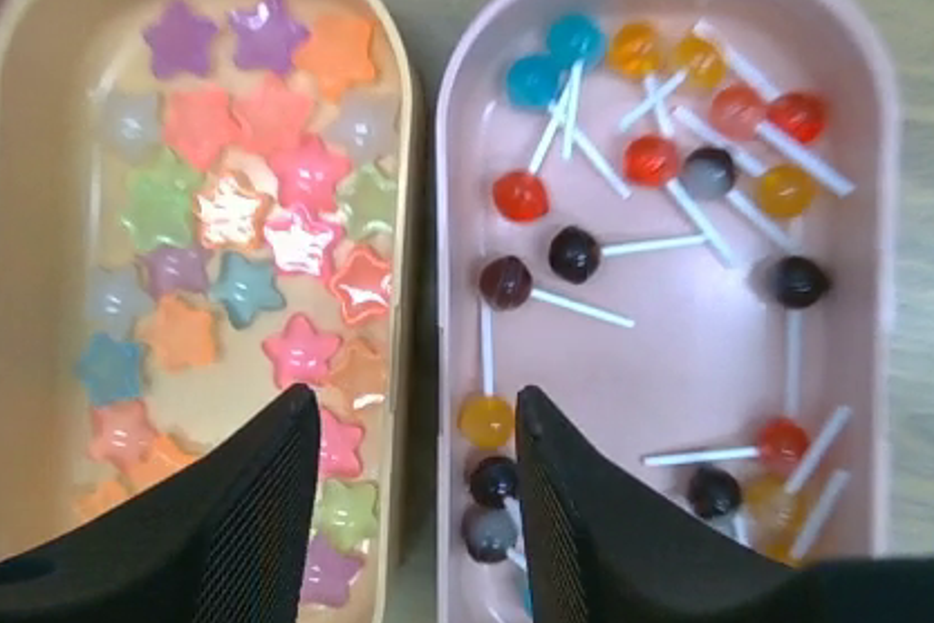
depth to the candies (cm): 24
